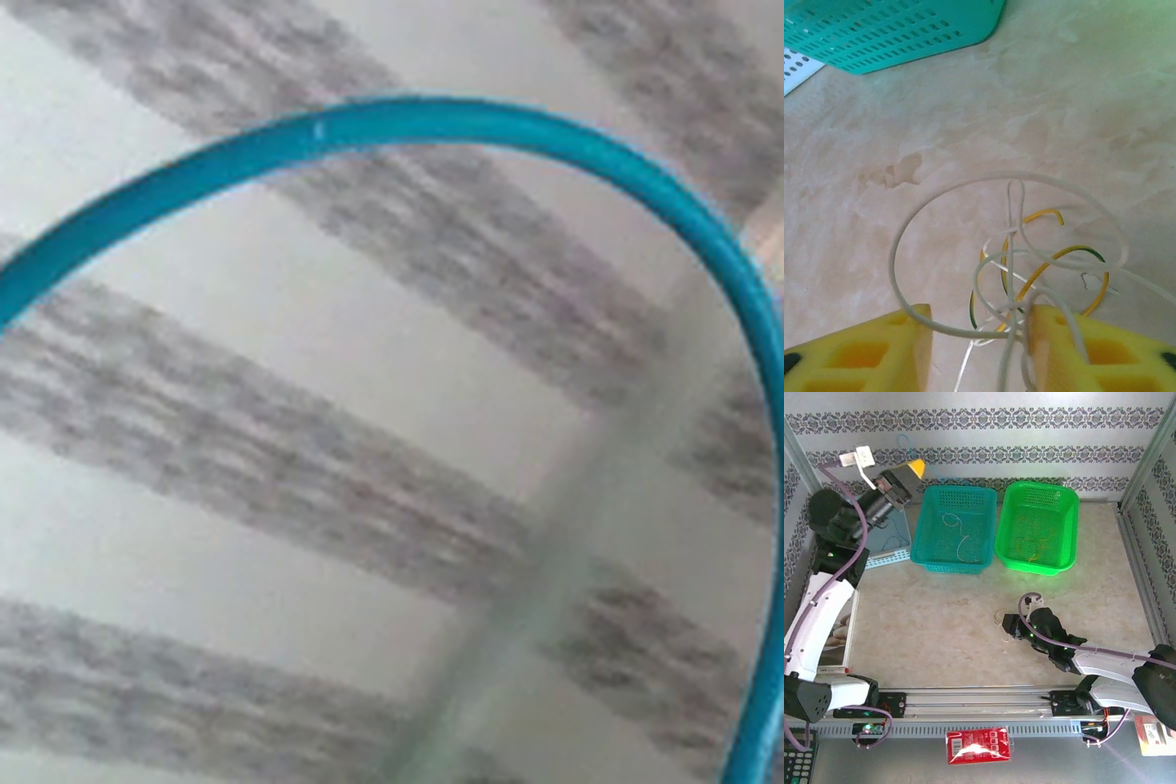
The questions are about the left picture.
Operator: what depth is point x=570, y=374 at
(Unit: centimetres)
Robot: Somewhere near 86.1 centimetres.
Operator: At what distance from the camera does point x=254, y=565 appear? (Unit: centimetres)
Robot: Point x=254, y=565 sits about 77.0 centimetres away.
Operator: Give an estimate of the distance between point x=617, y=698 and point x=106, y=61. (Unit: centimetres)
Robot: Roughly 46.4 centimetres.
Operator: Please tell me the depth of point x=474, y=1 as seen from the camera. (Unit: centimetres)
Robot: 68.5 centimetres from the camera.
Operator: I'm trying to figure out if point x=362, y=477 or point x=106, y=61 is closer to the camera. Which?
Robot: It's point x=106, y=61.
Operator: Point x=201, y=589 is how far from the camera? (Unit: centimetres)
Robot: Roughly 75.4 centimetres from the viewpoint.
Operator: From the camera, how far is point x=617, y=698? (Unit: centimetres)
Robot: 87.6 centimetres from the camera.
